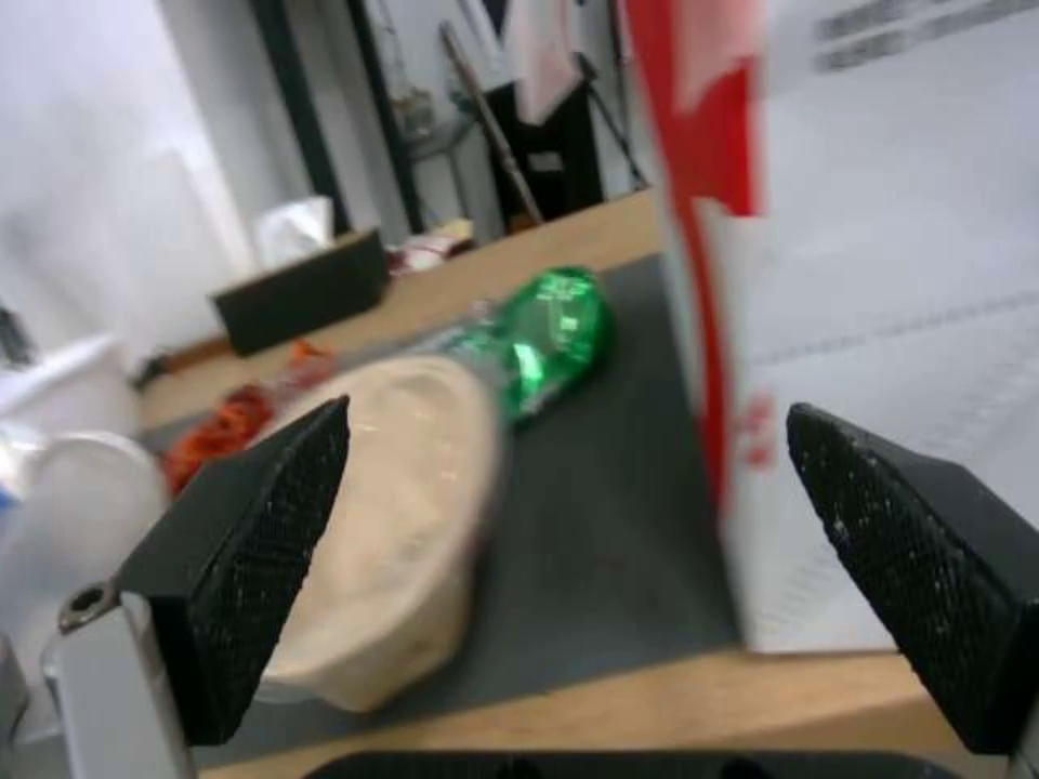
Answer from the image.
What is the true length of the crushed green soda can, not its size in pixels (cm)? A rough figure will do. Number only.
11

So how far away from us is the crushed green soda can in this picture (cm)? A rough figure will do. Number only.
40

